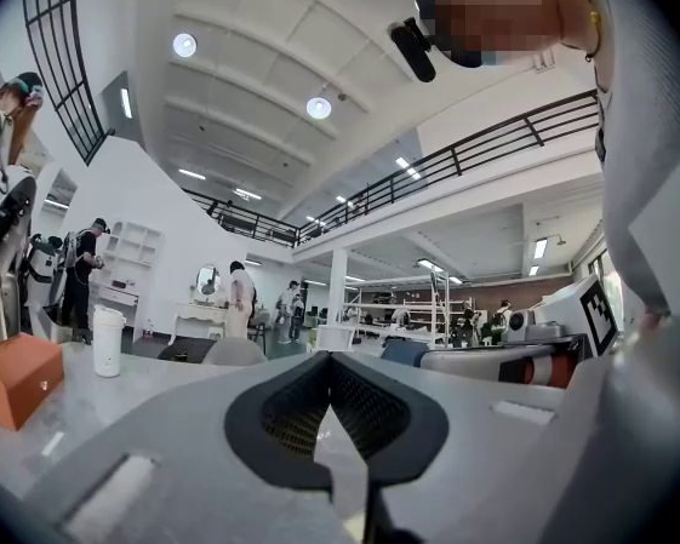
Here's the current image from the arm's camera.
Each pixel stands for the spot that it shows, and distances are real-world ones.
point-to-point distance the spot at 306,169–the spot at 178,242:
545cm
farther item, the spot at 378,173 vs the spot at 178,242:
the spot at 378,173
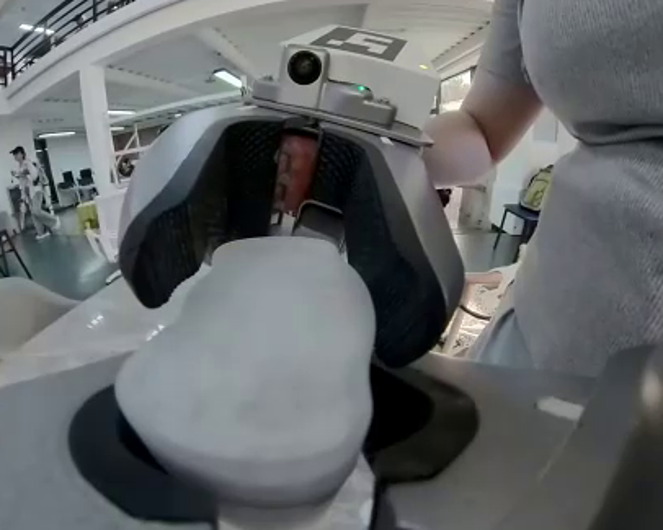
point-to-point distance the spot at 190,69–the spot at 203,79:
65cm
farther item, the spot at 108,204 vs the spot at 479,204:
the spot at 479,204
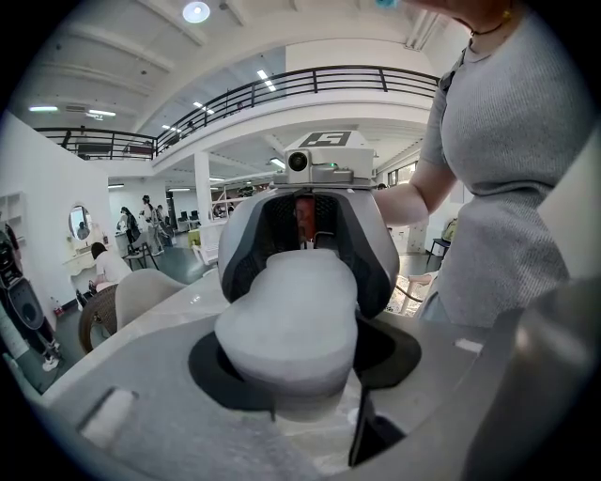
point-to-point distance the spot at 180,209–the spot at 274,123:
622cm
farther item, the spot at 180,209 vs the spot at 381,154:
the spot at 180,209
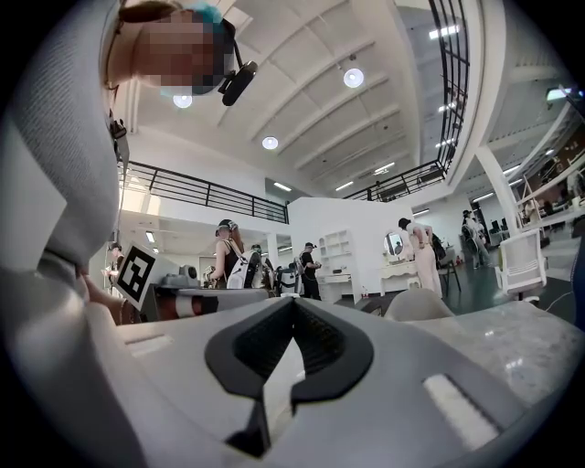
point-to-point distance the spot at 278,102–the spot at 225,192:
360cm
farther item, the spot at 302,192 vs the spot at 225,192:
the spot at 302,192
